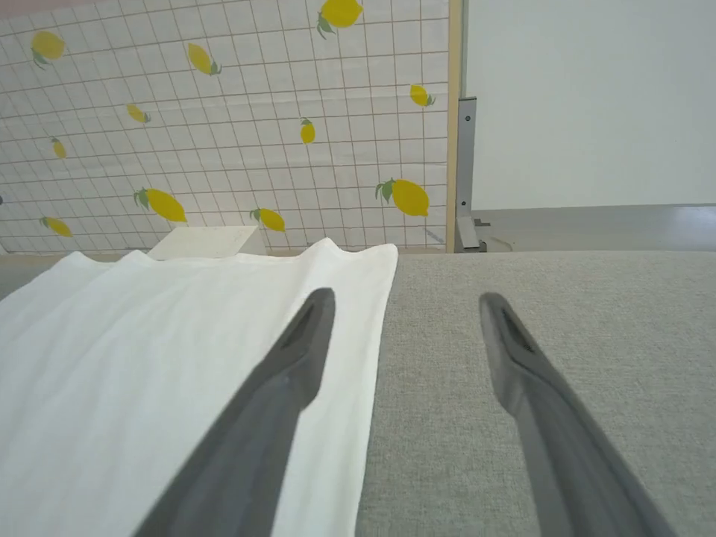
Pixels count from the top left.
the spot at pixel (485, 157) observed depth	909 mm.
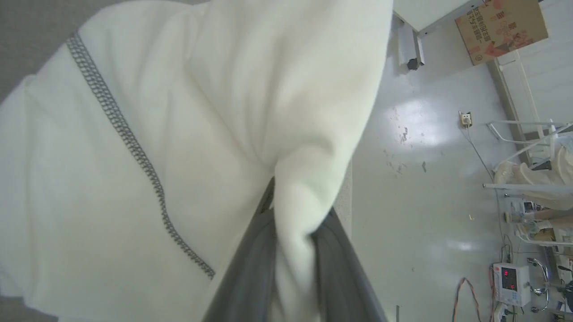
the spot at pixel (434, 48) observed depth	1384 mm.
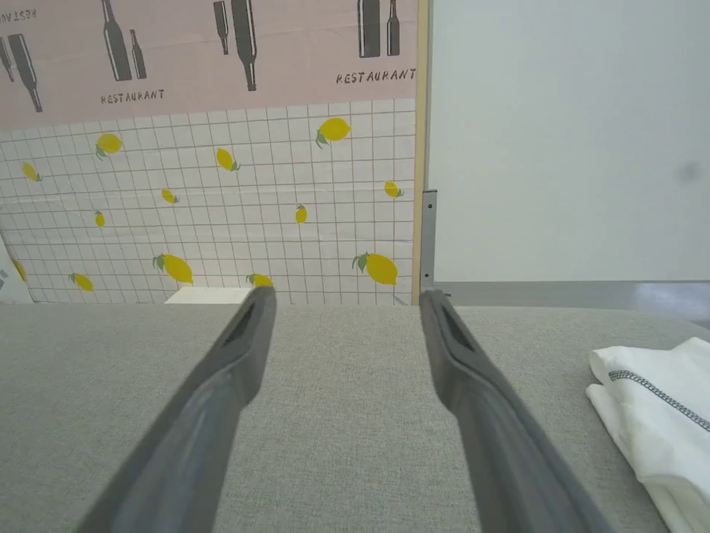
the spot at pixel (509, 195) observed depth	1043 mm.
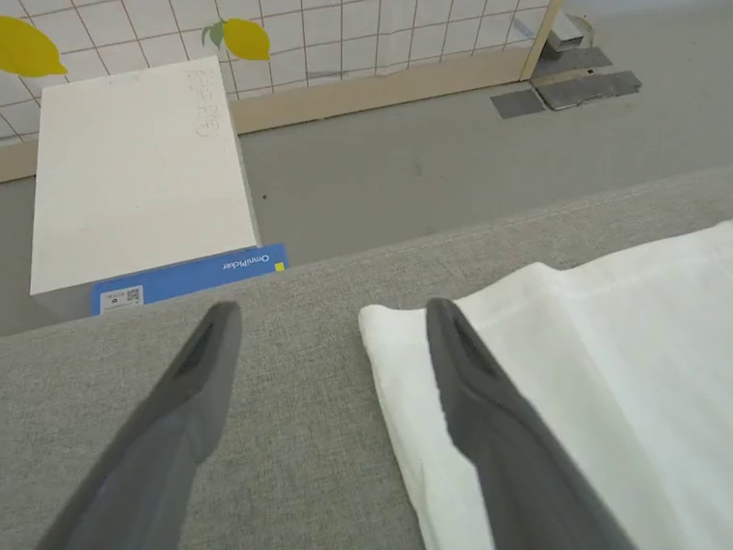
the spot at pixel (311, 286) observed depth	215 mm.
